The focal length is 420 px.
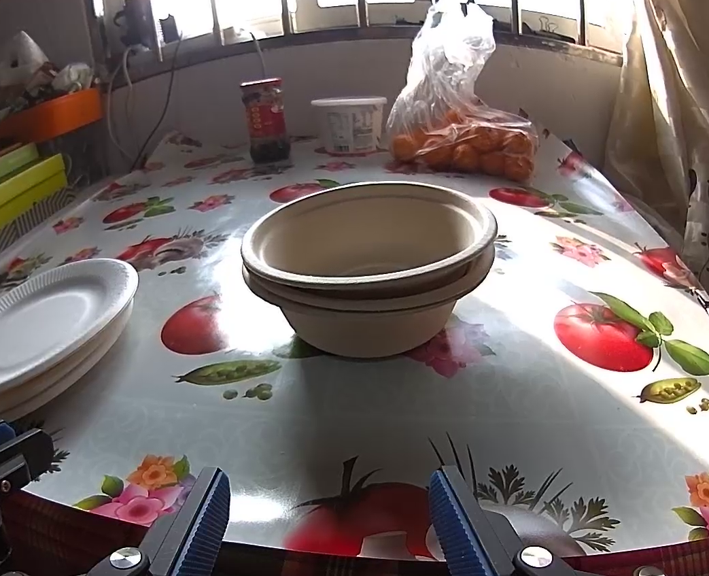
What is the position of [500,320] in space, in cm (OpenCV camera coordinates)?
(8.8, 1.7, 24.2)

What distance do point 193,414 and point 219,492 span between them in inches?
3.92

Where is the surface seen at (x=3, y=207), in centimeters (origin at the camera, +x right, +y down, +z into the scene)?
(-57.0, -16.9, 50.6)

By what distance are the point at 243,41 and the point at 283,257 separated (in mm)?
692

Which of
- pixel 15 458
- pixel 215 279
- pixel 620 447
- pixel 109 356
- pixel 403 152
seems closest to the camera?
pixel 15 458

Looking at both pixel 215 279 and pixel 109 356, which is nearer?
pixel 109 356

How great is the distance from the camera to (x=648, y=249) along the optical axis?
335mm

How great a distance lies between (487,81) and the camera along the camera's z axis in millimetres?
696

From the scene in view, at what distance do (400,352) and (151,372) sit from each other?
0.464ft

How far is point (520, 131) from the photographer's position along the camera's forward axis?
493mm

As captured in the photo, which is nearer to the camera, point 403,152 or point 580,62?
point 403,152

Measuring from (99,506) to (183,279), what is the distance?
0.207m

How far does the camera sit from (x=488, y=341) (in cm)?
22.6

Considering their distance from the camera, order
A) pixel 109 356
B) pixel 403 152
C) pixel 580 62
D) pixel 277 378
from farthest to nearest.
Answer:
pixel 580 62 → pixel 403 152 → pixel 109 356 → pixel 277 378

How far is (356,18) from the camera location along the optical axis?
2.323 feet

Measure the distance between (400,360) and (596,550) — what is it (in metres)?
0.135

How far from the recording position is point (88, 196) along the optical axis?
67.9 cm

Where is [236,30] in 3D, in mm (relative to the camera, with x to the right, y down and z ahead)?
(-222, -540, 716)

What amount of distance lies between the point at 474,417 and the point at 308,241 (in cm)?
14.4

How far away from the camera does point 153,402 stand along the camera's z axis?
195 millimetres

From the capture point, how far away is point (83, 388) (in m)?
0.207

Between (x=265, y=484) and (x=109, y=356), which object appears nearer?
(x=265, y=484)

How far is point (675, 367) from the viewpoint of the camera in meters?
0.196
